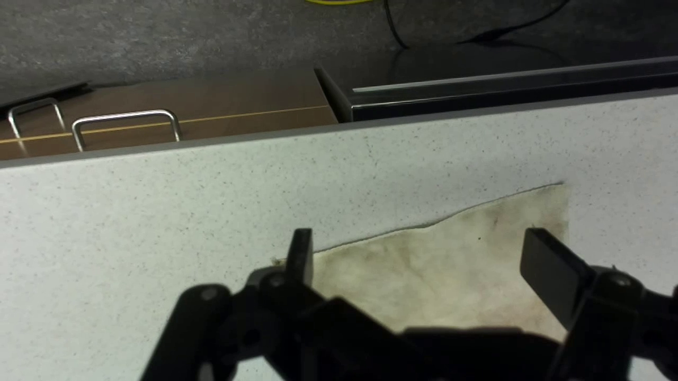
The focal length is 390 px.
Quick one: depth of the spot at (590, 66)? A rough figure will do. 50 cm.
How far is the spot at (253, 42) from where the picture was taken? A rough figure will do. 116 cm.
How far is the spot at (590, 66) located from the spot at (643, 113)? A rough figure will do. 18 cm.
